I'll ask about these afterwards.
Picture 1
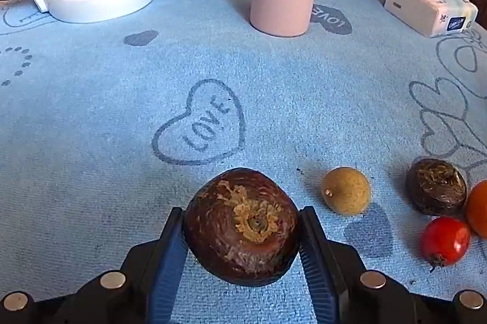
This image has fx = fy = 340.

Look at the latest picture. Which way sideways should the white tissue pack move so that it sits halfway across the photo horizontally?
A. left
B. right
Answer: A
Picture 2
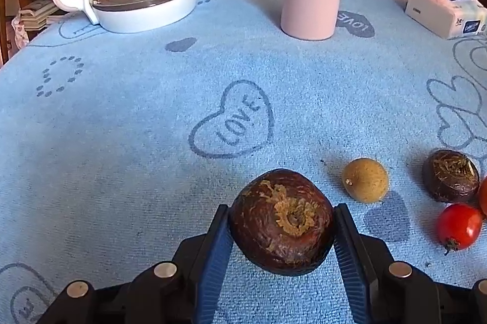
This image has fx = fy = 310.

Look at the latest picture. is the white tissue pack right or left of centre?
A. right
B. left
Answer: A
